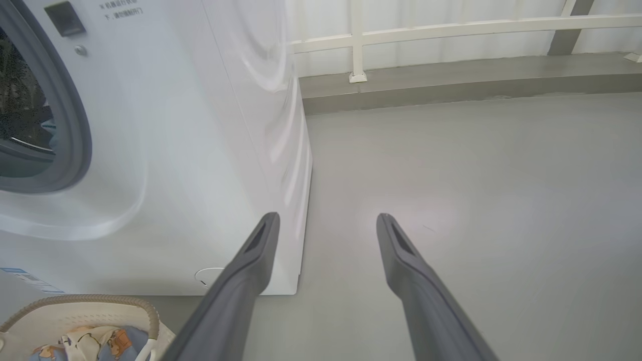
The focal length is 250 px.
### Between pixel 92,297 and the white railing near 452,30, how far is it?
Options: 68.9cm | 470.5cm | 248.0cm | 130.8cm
130.8cm

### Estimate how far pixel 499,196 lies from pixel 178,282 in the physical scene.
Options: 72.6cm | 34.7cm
72.6cm

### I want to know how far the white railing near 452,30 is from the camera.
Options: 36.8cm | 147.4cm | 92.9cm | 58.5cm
92.9cm

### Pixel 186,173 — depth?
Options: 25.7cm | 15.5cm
25.7cm

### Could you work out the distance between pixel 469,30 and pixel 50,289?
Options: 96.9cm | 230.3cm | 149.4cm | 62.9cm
149.4cm

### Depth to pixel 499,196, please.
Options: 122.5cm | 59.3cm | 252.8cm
59.3cm

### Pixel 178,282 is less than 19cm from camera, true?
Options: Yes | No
No

